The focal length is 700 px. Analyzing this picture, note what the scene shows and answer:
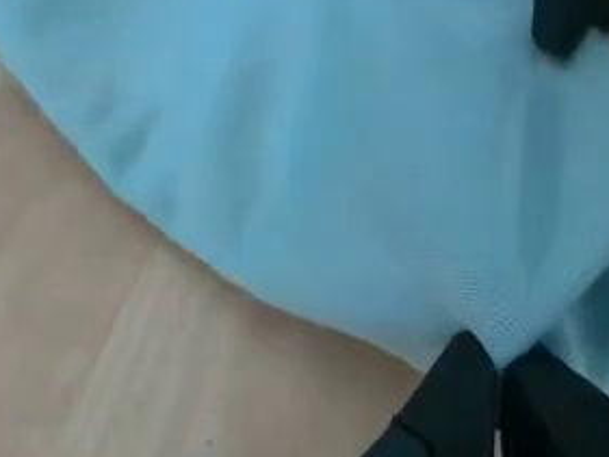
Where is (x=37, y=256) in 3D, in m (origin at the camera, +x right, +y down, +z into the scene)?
(-0.055, 0.006, 0.161)

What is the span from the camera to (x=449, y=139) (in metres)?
0.143

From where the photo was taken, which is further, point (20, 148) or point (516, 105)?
point (20, 148)

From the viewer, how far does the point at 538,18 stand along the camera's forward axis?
0.479ft

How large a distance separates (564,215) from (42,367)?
0.110 m

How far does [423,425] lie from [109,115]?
121mm

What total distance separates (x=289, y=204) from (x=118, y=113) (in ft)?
0.153

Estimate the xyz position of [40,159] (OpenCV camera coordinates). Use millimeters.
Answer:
(-58, -15, 169)

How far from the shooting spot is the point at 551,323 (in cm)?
12.4

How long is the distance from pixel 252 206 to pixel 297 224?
0.039 feet

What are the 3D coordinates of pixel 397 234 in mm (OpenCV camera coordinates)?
(19, 1, 139)

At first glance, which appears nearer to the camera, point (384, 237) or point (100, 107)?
point (384, 237)

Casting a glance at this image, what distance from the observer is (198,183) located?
16.1 cm

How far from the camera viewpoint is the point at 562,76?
144mm

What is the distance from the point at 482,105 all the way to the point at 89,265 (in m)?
0.091

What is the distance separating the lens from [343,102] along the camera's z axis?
155mm

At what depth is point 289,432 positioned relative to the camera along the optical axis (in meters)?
0.148

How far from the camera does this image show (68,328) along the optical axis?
0.155 meters

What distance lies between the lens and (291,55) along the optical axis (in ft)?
0.532

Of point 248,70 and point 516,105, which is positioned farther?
point 248,70

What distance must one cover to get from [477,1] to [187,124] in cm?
7.1
